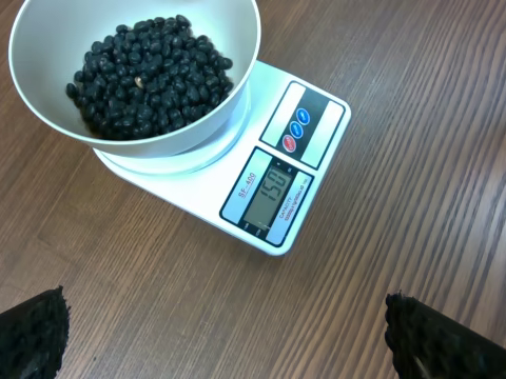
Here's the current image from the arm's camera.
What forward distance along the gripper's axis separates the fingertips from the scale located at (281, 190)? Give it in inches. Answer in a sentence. The approach depth from the fingertips to the scale located at (281, 190) is about 7.1 in.
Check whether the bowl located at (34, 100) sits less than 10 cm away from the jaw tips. No.
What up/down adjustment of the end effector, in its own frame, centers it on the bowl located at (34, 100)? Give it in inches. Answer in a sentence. The up/down move of the end effector in its own frame that lines it up with the bowl located at (34, 100) is 1.1 in up.
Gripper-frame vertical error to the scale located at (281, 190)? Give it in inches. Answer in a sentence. The up/down move of the end effector in its own frame that lines it up with the scale located at (281, 190) is 2.0 in down.
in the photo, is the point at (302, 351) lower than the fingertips Yes.
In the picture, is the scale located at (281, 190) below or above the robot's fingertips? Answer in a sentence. The scale located at (281, 190) appears above the robot's fingertips in the picture.
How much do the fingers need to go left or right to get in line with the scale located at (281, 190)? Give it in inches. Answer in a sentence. The left/right gap between the gripper fingers and the scale located at (281, 190) measures 1.5 in right.
